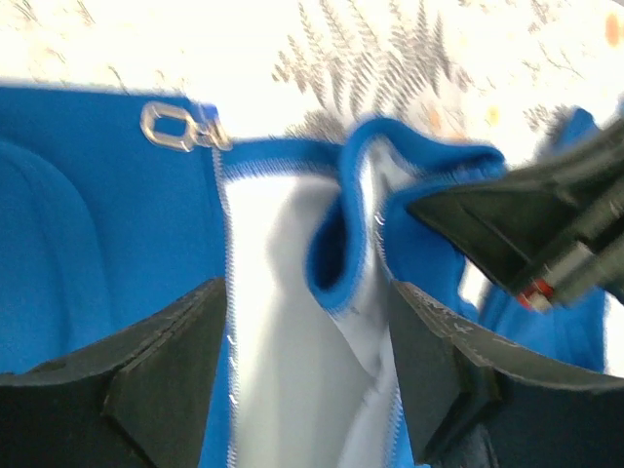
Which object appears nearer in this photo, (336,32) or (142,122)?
(142,122)

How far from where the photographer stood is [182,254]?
0.690ft

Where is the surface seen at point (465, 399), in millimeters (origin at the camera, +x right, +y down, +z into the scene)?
(28, 30, 75)

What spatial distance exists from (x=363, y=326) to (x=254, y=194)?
0.343ft

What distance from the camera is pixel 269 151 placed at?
0.24 meters

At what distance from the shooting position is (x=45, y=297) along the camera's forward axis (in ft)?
0.56

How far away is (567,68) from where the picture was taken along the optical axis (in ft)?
1.33

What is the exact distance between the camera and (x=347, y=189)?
22.7 cm

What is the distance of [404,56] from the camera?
11.42 inches

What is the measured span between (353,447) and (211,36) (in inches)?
10.19

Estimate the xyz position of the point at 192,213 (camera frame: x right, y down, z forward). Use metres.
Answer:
(-0.060, -0.011, 0.212)

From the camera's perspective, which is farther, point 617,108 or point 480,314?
point 617,108

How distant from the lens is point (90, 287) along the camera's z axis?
182mm

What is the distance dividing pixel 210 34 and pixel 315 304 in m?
0.16

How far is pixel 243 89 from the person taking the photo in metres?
0.23

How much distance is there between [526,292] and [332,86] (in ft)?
0.54

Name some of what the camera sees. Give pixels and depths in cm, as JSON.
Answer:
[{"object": "metal zipper slider", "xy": [175, 127], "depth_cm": 20.9}]

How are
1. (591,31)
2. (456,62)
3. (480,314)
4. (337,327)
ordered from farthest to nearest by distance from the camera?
(591,31), (480,314), (456,62), (337,327)
